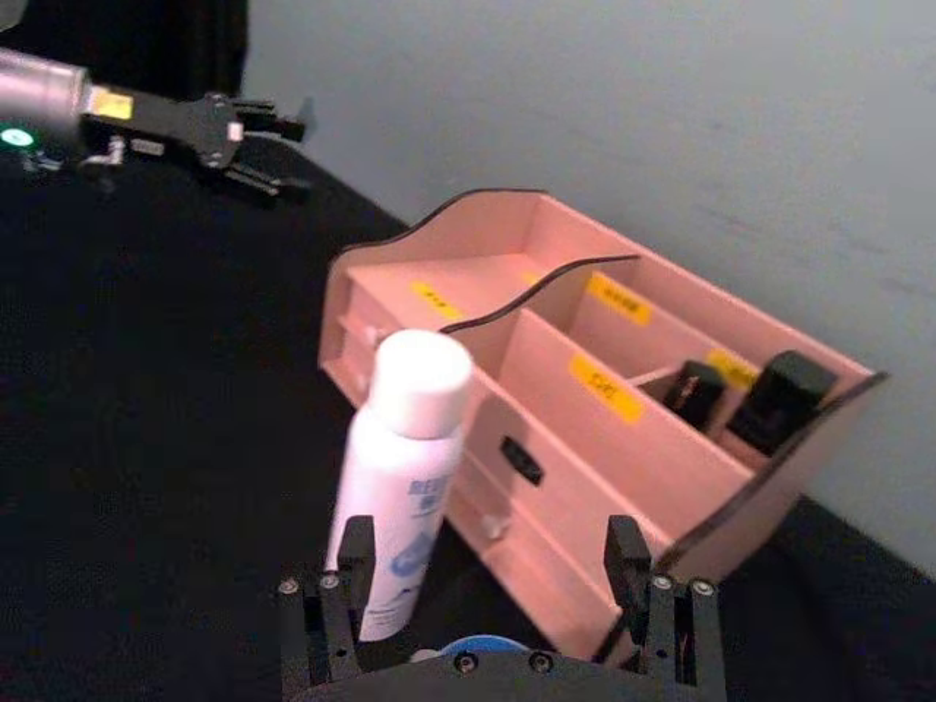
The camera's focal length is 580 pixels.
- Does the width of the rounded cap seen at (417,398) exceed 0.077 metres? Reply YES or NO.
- NO
